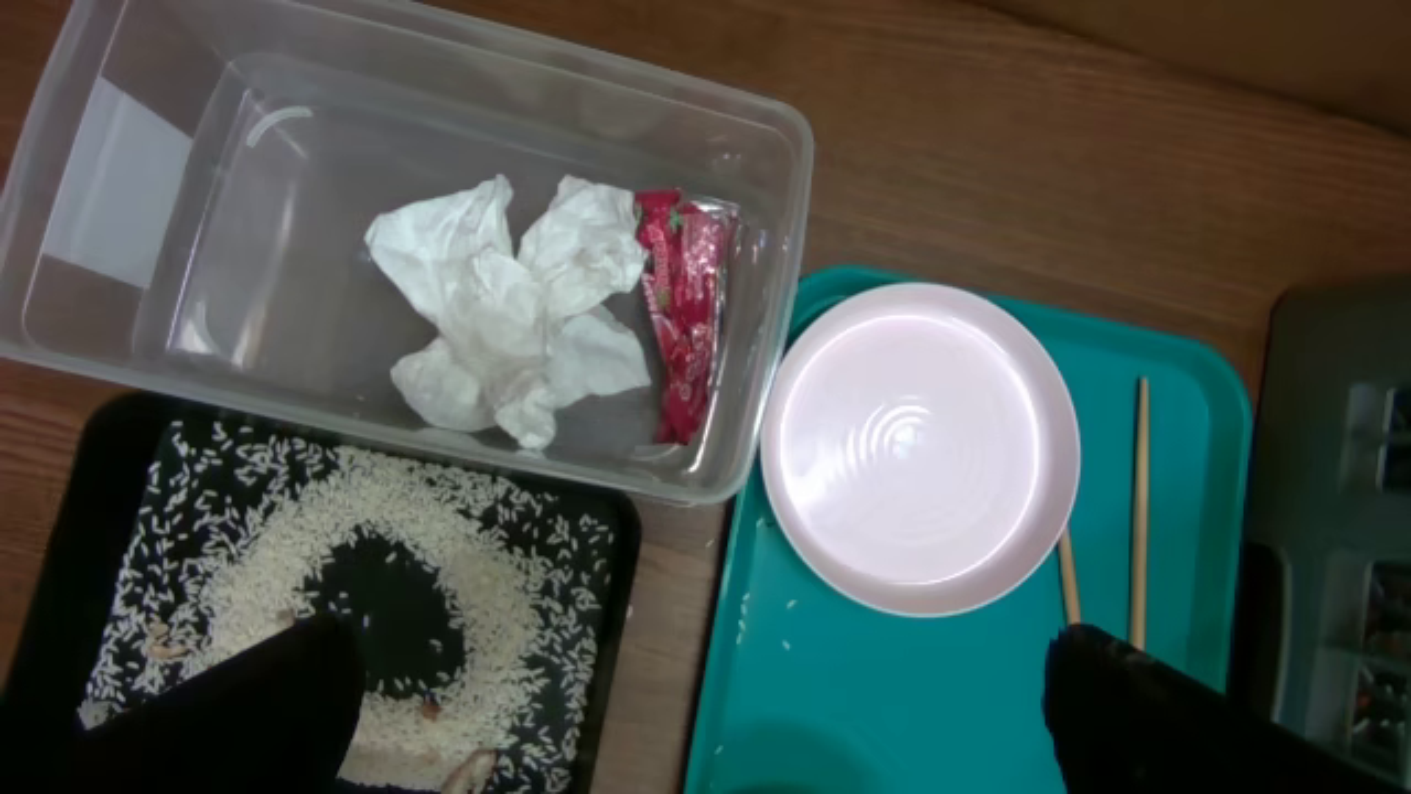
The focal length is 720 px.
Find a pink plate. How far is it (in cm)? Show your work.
Position in the image: (918, 448)
Opposite edges: (920, 285), (920, 614)
Apparent size = 614 - 285 = 329 px
Real size ≈ 18.5 cm
Depth = focal length × real size / apparent size = 720 × 18.5 / 329 = 40.5 cm
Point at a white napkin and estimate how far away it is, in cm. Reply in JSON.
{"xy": [525, 353], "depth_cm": 35.8}
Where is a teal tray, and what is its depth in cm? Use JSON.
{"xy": [869, 702], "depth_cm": 40.4}
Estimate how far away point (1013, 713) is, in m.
0.412
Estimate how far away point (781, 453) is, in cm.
40.4
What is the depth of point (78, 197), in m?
0.309
